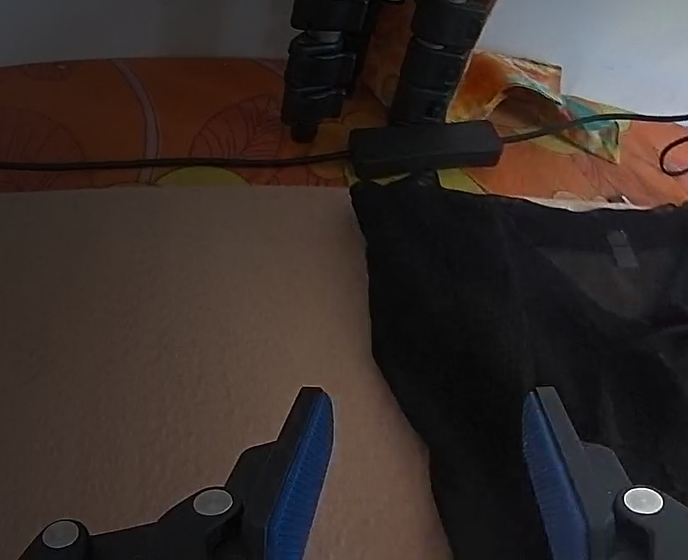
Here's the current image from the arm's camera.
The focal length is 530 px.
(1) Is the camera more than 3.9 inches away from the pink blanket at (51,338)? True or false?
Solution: True
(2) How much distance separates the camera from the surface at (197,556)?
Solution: Approx. 2.6 inches
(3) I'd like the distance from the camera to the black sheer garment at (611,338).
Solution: Approx. 6.7 inches
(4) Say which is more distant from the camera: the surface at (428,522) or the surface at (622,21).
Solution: The surface at (622,21)
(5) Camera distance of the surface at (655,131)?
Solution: Approx. 11.8 inches
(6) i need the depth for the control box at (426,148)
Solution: Approx. 8.8 inches
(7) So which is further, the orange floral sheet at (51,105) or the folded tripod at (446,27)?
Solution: The orange floral sheet
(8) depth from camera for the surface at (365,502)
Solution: Approx. 5.8 inches
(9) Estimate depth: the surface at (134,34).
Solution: Approx. 9.6 inches
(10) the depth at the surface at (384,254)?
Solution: Approx. 6.8 inches
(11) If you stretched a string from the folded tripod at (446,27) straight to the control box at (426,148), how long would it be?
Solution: Approx. 2.2 inches
